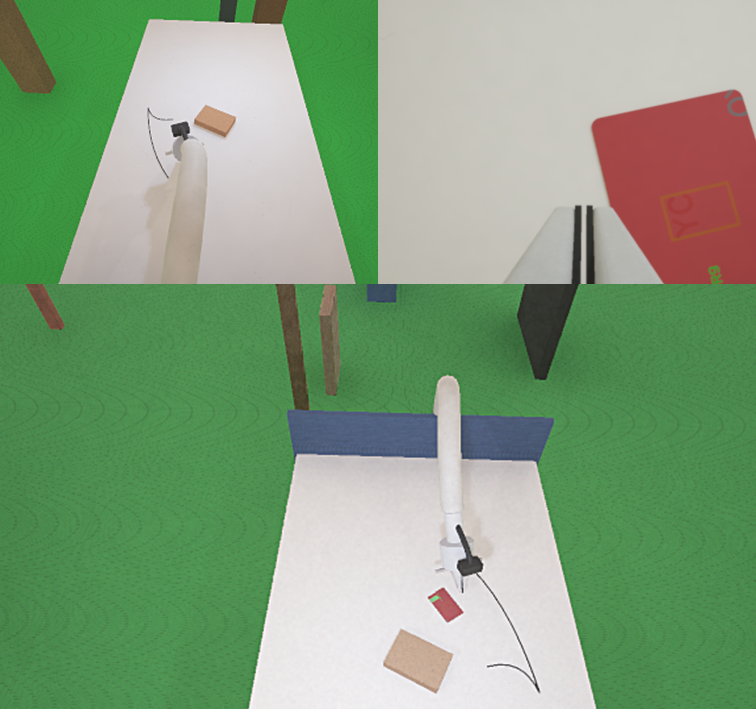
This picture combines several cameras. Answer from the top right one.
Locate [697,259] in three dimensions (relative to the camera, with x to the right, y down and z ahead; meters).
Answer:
(0.042, 0.038, 0.133)

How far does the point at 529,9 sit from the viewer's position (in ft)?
0.501

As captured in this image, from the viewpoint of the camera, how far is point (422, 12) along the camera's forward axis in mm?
152

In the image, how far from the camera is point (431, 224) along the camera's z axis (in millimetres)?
136

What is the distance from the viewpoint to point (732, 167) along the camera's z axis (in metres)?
0.140

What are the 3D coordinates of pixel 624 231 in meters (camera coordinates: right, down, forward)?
(0.011, 0.017, 0.081)

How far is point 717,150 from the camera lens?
0.141m

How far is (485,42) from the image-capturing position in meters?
0.150

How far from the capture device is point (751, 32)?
0.497ft

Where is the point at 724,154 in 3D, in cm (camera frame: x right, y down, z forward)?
(5.3, 0.4, 14.1)

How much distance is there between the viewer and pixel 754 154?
14.1 centimetres

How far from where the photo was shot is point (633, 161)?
14.0 centimetres
